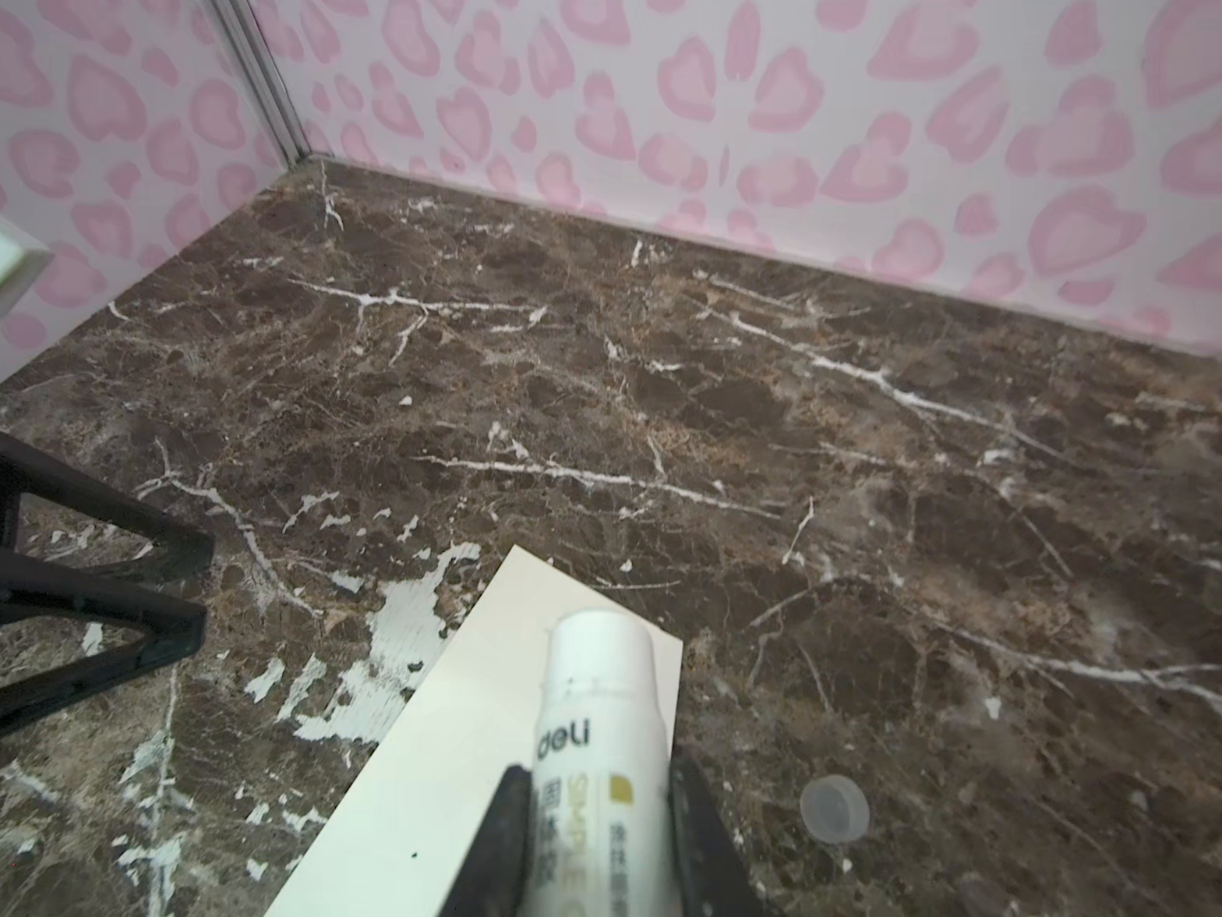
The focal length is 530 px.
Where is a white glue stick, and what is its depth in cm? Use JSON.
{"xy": [600, 830], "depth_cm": 7.6}
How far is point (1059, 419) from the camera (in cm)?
39.8
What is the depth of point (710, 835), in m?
0.071
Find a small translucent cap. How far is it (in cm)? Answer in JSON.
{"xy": [834, 805], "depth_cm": 26.7}
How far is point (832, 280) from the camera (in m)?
0.501
